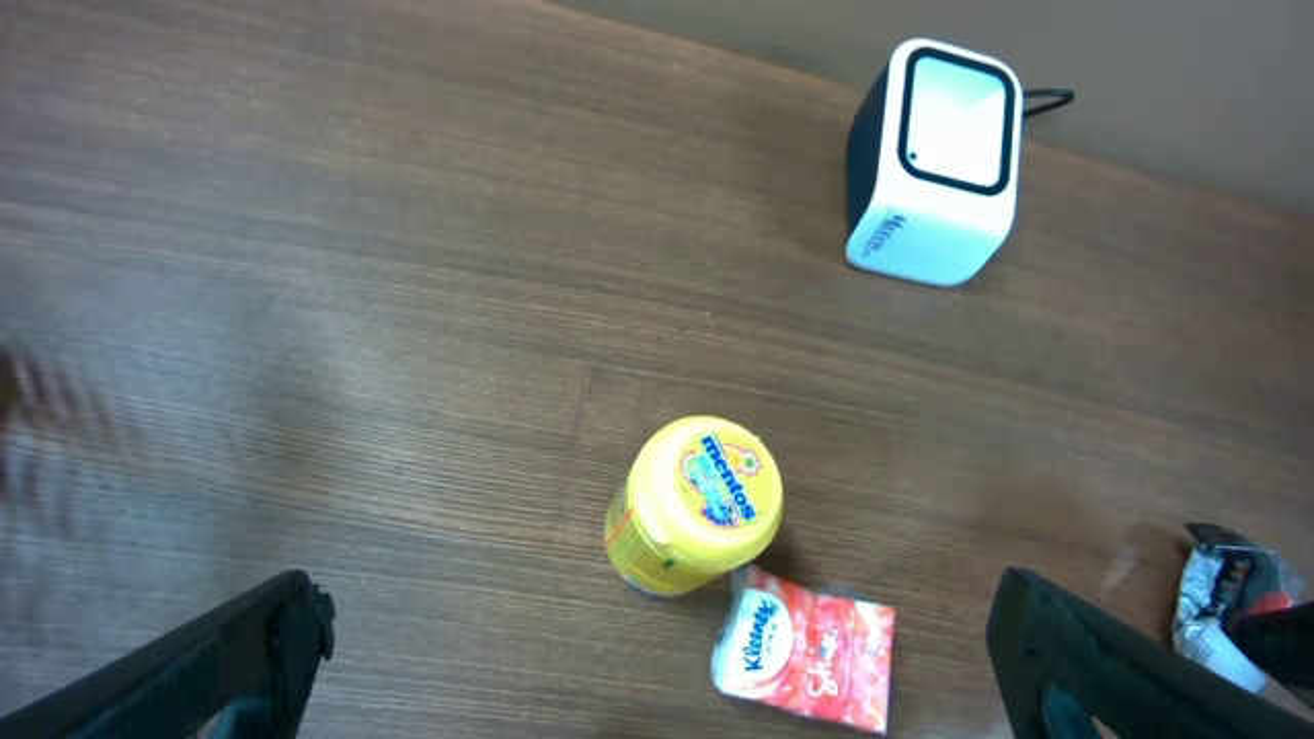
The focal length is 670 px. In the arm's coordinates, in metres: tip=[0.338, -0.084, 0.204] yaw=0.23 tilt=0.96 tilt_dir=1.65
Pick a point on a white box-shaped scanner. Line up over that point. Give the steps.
White box-shaped scanner: at (935, 167)
Spot straight below the gripper: (543, 683)
Offset right in the image ≈ 0.196 m
Offset up in the image ≈ 0.270 m
Image right, in the arm's axes = (cos(yaw), sin(yaw)) = (cos(0.23), sin(0.23)) = (0.974, 0.228)
Image up, in the arm's axes = (-sin(yaw), cos(yaw)) = (-0.228, 0.974)
Move = offset right × image right + offset up × image up = 0.196 × (0.974, 0.228) + 0.270 × (-0.228, 0.974) = (0.129, 0.308) m
Target = tip + move = (0.338, -0.084) + (0.129, 0.308) = (0.467, 0.224) m
Distance to move = √(0.129² + 0.308²) = 0.334 m
Lined up before the move (within 0.02 m)? 0.334 ≥ 0.02, so no
